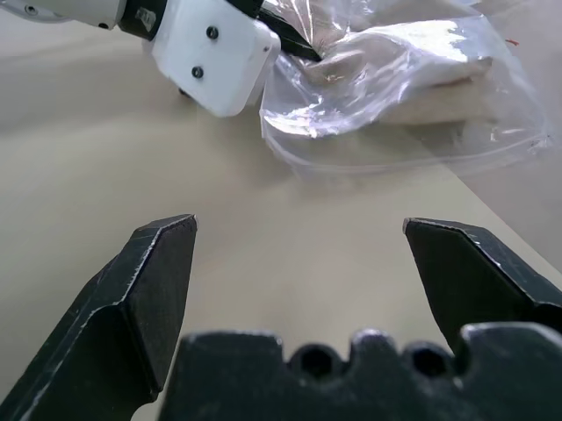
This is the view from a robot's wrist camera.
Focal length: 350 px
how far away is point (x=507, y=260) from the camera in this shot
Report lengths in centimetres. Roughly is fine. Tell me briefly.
From the viewpoint of this photo, point (x=507, y=260) is 7cm away.
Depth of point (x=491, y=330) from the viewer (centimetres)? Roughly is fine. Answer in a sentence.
As far as I can tell, point (x=491, y=330) is 5cm from the camera.
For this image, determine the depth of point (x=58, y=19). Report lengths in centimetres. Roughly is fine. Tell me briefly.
From the viewpoint of this photo, point (x=58, y=19) is 21cm away.
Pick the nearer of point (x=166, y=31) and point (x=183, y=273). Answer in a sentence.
Of point (x=166, y=31) and point (x=183, y=273), the camera is closer to point (x=183, y=273).
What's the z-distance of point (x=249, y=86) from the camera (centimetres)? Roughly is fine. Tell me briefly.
From the viewpoint of this photo, point (x=249, y=86) is 18cm away.
